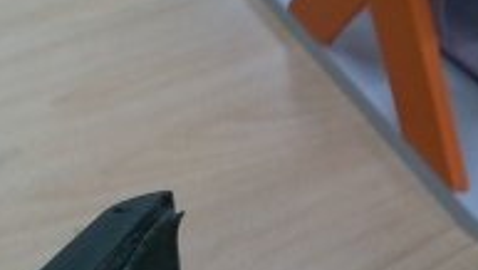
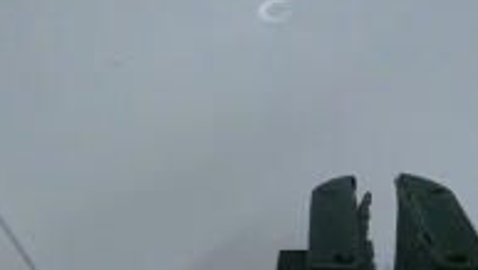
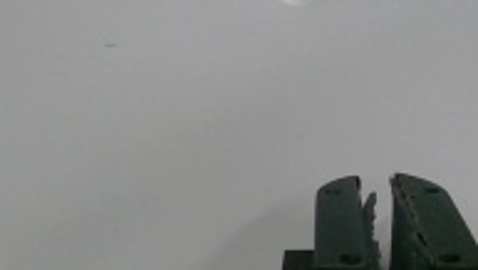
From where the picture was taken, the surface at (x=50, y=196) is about 5 inches away.
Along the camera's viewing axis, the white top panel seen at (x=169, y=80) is 6 inches out.
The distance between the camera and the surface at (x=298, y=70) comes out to 6 inches.
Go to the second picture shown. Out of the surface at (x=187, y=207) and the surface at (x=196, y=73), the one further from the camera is the surface at (x=196, y=73).
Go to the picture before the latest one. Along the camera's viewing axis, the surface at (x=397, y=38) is 7 inches out.
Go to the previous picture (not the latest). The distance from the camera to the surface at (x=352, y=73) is 7 inches.
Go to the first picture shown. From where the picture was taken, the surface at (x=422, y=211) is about 8 inches away.
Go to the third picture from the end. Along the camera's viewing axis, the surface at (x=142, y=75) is 11 inches out.
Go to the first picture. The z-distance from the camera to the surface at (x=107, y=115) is 11 inches.
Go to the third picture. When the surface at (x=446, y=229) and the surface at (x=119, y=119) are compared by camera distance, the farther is the surface at (x=119, y=119).
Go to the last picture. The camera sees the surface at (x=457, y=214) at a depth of 3 inches.
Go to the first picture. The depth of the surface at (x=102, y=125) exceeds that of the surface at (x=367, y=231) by 2 inches.
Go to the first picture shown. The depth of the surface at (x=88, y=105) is 11 inches.
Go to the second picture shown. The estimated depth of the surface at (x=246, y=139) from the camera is 6 inches.
